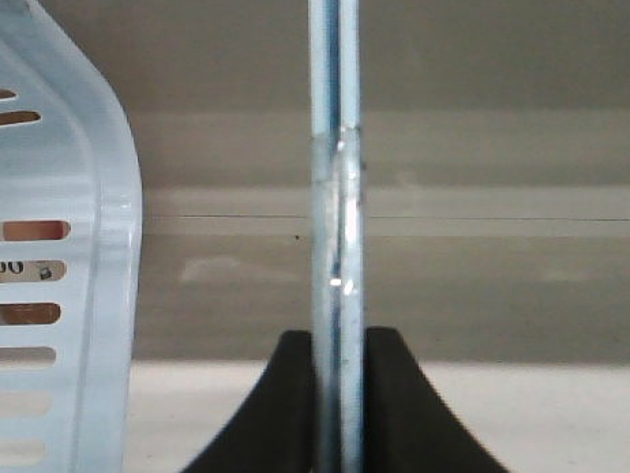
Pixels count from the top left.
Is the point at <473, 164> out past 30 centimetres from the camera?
Yes.

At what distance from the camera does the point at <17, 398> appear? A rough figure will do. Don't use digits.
Twenty-six centimetres.

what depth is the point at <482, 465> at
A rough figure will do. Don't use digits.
Eight centimetres.

